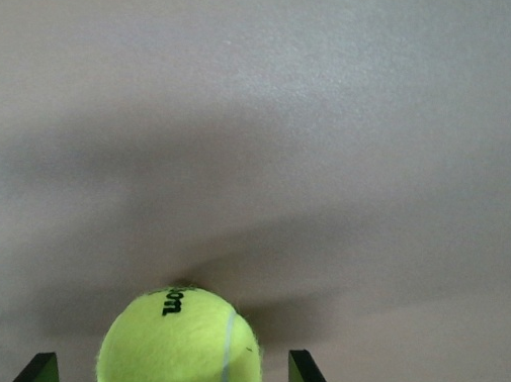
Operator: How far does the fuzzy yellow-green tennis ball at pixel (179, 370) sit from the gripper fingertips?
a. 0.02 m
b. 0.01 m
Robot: a
